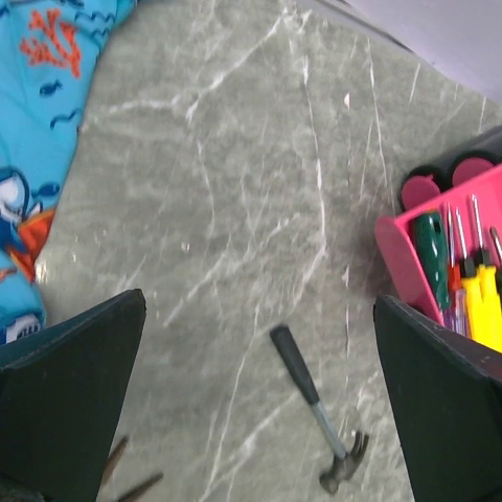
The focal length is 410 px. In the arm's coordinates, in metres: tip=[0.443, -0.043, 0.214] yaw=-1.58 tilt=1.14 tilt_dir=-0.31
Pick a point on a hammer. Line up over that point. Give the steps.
Hammer: pixel (346, 460)
Spot straight below the gripper: (130, 312)
Offset right in the image ~ 0.210 m
Offset up in the image ~ -0.136 m
Image right, in the arm's axes = (cos(yaw), sin(yaw)) = (cos(-1.58), sin(-1.58)) = (-0.009, -1.000)
Image up, in the arm's axes = (-sin(yaw), cos(yaw)) = (1.000, -0.009)
Move = offset right * image right + offset up * image up = 0.210 * (-0.009, -1.000) + (-0.136) * (1.000, -0.009) = (-0.138, -0.209) m
Target = tip + move = (0.443, -0.043) + (-0.138, -0.209) = (0.305, -0.252) m
Length of the move = sqrt((-0.138)**2 + (-0.209)**2) = 0.250 m
Lined up before the move (within 0.02 m)? 0.250 >= 0.02, so no
